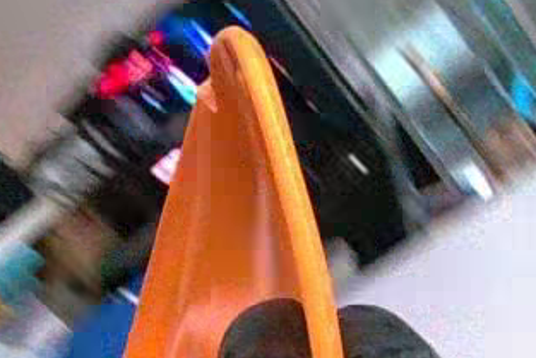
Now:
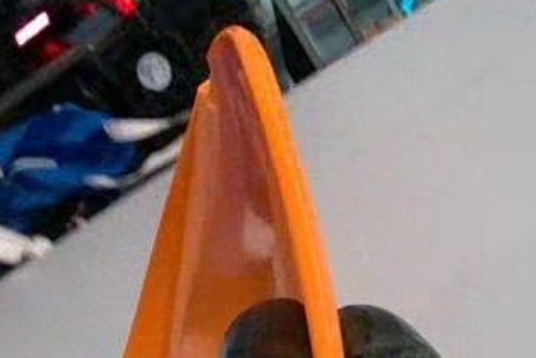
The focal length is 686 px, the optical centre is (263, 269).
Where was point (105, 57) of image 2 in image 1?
hidden
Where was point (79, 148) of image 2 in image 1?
hidden
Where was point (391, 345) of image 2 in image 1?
on the gripper
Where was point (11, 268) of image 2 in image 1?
out of view
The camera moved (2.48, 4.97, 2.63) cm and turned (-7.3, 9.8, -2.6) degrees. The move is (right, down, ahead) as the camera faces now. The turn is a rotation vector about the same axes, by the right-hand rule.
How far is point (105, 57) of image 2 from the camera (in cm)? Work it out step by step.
Same point in image 1: hidden, so can't triangulate
Estimated depth: about 96.6 cm
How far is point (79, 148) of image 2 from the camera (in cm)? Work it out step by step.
Same point in image 1: hidden, so can't triangulate
Estimated depth: about 89.4 cm
